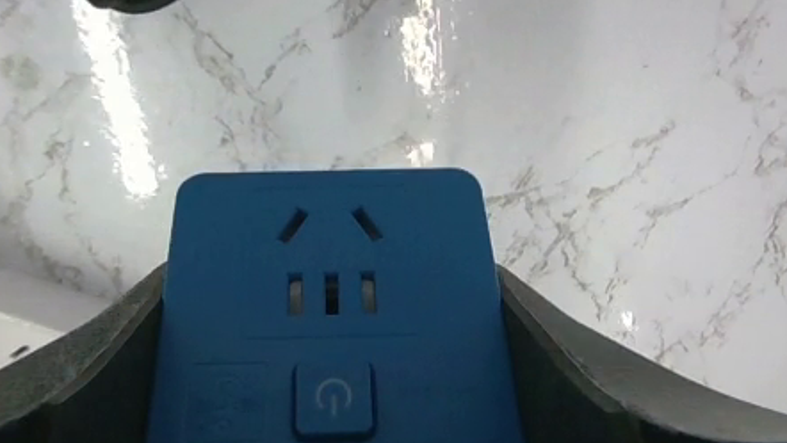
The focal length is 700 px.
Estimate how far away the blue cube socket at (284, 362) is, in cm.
11.2
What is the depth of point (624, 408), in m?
0.074
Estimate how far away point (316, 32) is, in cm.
23.0
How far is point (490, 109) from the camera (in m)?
0.246
